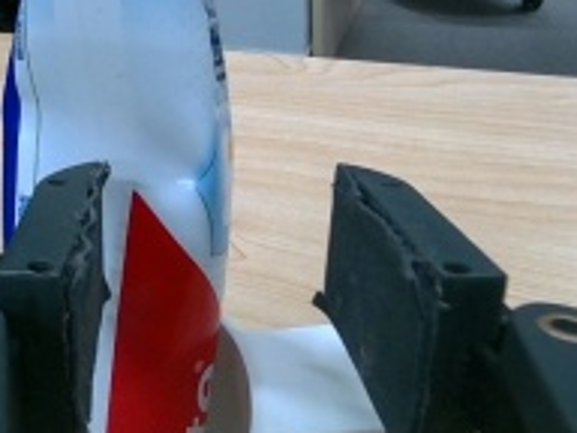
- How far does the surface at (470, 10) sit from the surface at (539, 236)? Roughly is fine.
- ~1828 mm
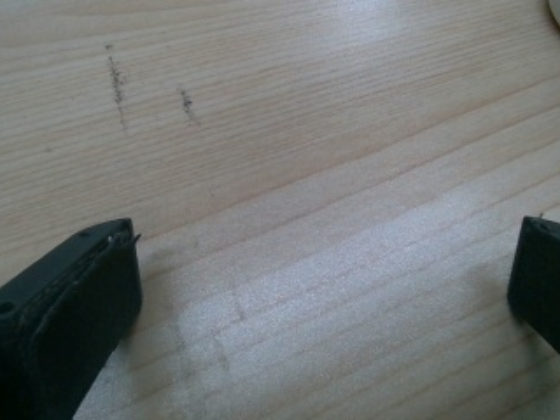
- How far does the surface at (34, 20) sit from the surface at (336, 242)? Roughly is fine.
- ~146 mm
